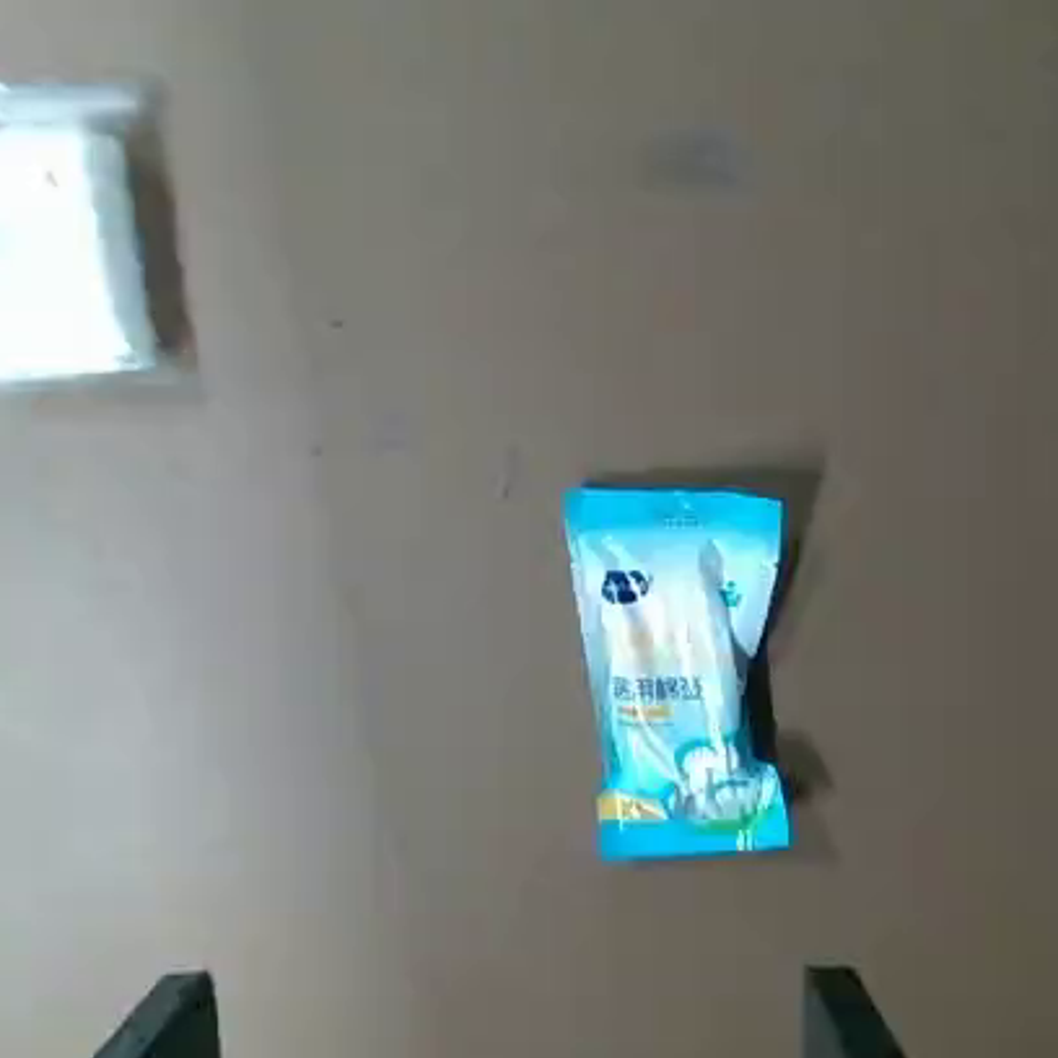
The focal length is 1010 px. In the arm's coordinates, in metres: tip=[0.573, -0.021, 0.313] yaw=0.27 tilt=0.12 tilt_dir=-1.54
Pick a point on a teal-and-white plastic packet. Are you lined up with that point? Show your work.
Teal-and-white plastic packet: at (670, 569)
Spot straight below the gripper: (575, 596)
Error right in the image ≈ 0.042 m
Error up in the image ≈ 0.012 m
Image right, in the arm's axes = (cos(yaw), sin(yaw)) = (cos(0.27), sin(0.27)) = (0.964, 0.267)
Image up, in the arm's axes = (-sin(yaw), cos(yaw)) = (-0.267, 0.964)
Move = error right × image right + error up × image up = 0.042 × (0.964, 0.267) + 0.012 × (-0.267, 0.964) = (0.037, 0.023) m
Goal = tip + move = (0.573, -0.021) + (0.037, 0.023) = (0.610, 0.002) m
Length of the move = √(0.037² + 0.023²) = 0.044 m
Lined up (within 0.02 m)? 0.044 ≥ 0.02, so no
